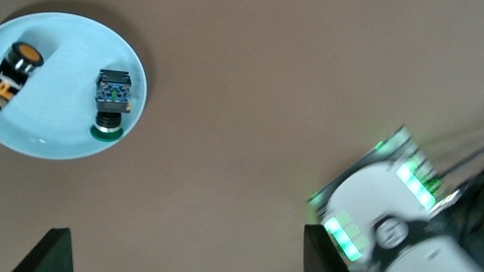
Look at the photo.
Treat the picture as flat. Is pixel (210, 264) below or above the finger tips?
Pixel (210, 264) appears below the finger tips in the picture.
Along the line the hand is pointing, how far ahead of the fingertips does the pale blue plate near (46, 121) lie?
The pale blue plate near (46, 121): 29.5 centimeters.
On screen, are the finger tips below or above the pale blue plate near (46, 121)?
The finger tips appear below the pale blue plate near (46, 121) in the image.
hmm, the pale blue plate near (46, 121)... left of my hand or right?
That's left.
